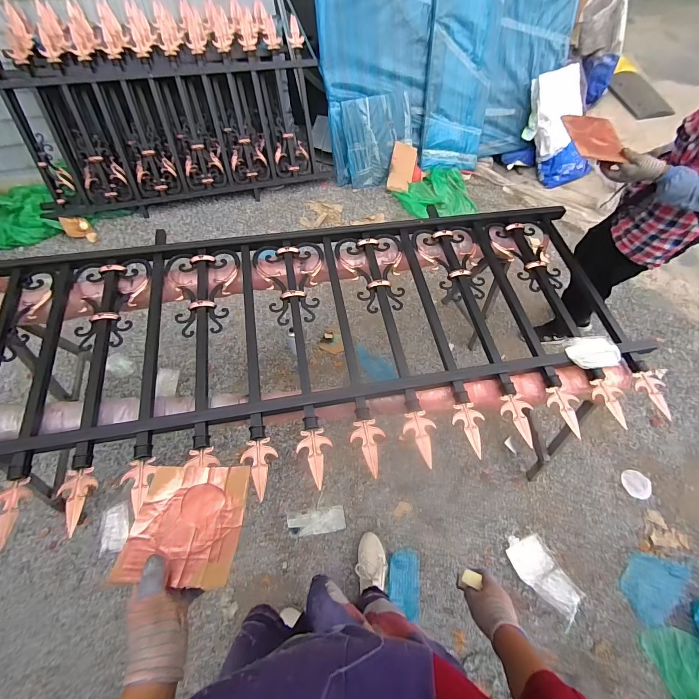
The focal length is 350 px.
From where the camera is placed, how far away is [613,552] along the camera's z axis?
4.333 ft

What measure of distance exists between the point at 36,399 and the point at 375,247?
39.67 inches

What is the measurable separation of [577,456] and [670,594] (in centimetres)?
52.1

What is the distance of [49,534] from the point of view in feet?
3.87

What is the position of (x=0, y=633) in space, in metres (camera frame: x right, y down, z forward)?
(-1.056, 0.859, 1.050)

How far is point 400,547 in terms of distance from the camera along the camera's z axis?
4.101ft

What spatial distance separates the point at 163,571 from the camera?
1.415 ft

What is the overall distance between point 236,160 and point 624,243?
1.99 m

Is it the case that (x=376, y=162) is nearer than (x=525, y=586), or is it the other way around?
(x=525, y=586)

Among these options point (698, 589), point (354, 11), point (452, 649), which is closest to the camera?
point (452, 649)

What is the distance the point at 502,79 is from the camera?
7.078 feet

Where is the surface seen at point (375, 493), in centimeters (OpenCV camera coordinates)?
(9.9, 55.6, 134.0)

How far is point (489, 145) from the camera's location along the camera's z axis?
2407 millimetres

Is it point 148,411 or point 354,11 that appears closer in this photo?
point 148,411

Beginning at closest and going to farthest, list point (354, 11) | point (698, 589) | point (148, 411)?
point (148, 411), point (698, 589), point (354, 11)

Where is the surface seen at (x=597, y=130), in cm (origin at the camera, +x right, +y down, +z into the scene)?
(70.2, -61.9, 98.0)

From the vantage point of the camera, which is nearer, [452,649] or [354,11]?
[452,649]

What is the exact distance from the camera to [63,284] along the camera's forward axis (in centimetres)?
100.0

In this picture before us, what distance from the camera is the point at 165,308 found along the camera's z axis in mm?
1707

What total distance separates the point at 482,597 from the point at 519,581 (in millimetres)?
876

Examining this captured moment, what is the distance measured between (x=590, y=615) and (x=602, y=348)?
991mm

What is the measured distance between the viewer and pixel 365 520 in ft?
4.26

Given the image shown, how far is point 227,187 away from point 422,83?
1.35m
